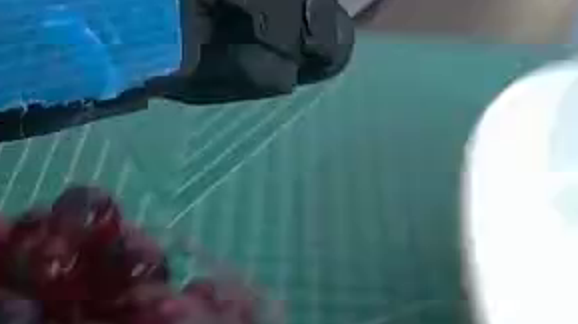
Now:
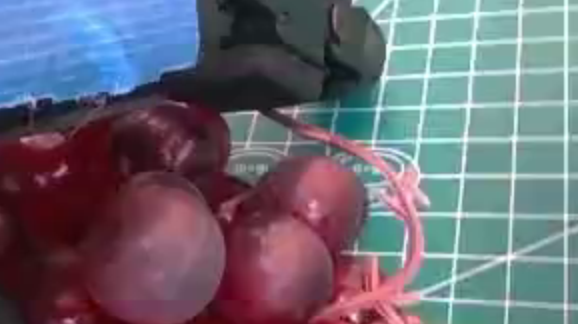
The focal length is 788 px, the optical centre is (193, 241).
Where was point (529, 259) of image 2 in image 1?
out of view
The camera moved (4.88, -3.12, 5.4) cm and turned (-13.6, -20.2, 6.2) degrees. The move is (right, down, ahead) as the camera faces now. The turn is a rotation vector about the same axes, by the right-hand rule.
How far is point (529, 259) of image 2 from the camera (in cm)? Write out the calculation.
In image 1: out of view, so can't triangulate
Depth ~ 14.1 cm
